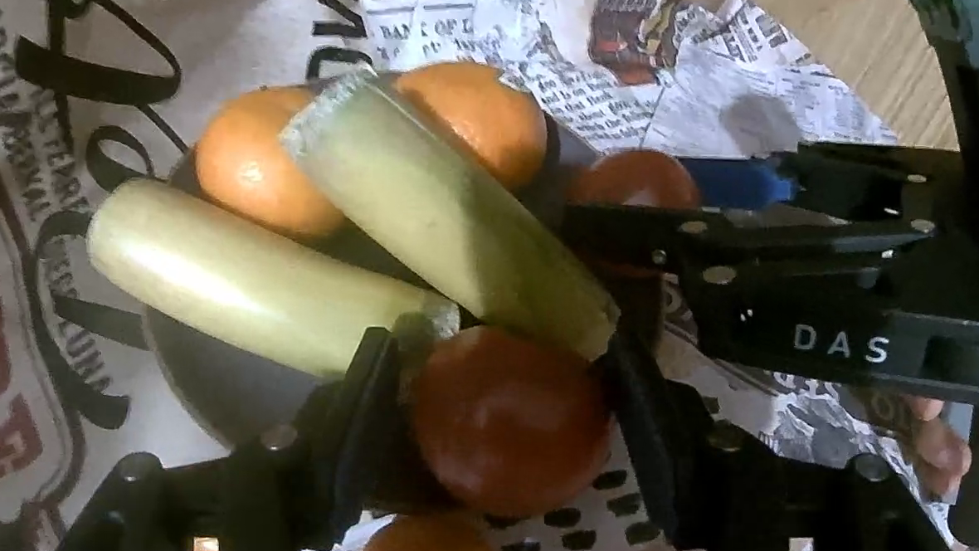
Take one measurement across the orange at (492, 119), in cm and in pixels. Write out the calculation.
Actual span ≈ 5.5 cm
Edge pixels: (429, 65), (542, 162)
Span in pixels = sqrt((542 - 429)^2 + (162 - 65)^2) = 149 px
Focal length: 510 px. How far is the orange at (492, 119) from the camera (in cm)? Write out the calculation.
Depth = focal length * actual span / span in pixels = 510 * 5.5 / 149 = 18.8 cm
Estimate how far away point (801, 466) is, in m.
0.070
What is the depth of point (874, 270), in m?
0.082
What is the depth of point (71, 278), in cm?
14.5
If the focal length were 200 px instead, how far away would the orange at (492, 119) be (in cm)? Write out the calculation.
Depth = focal length * actual span / span in pixels = 200 * 5.5 / 149 = 7.4 cm
